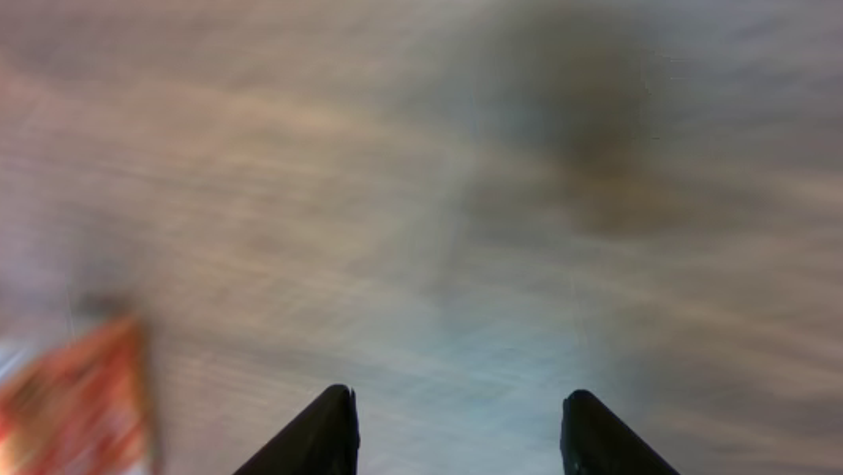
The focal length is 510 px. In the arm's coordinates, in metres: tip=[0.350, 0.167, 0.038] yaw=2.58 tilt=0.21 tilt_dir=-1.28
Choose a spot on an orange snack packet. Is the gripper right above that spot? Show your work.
Orange snack packet: pixel (60, 452)
Going straight down, the gripper lands at: (491, 308)
Offset right in the picture ≈ -0.116 m
Offset up in the picture ≈ -0.040 m
Picture right, in the arm's axes = (cos(yaw), sin(yaw)) = (cos(2.58), sin(2.58)) = (-0.846, 0.533)
Picture up, in the arm's axes = (-sin(yaw), cos(yaw)) = (-0.533, -0.846)
Move = offset right × picture right + offset up × picture up = -0.116 × (-0.846, 0.533) + (-0.040) × (-0.533, -0.846) = (0.119, -0.028) m
Goal = tip + move = (0.350, 0.167) + (0.119, -0.028) = (0.469, 0.139) m
Distance to move = √(0.119² + (-0.028)²) = 0.122 m
Lined up (within 0.02 m)? 0.122 ≥ 0.02, so no
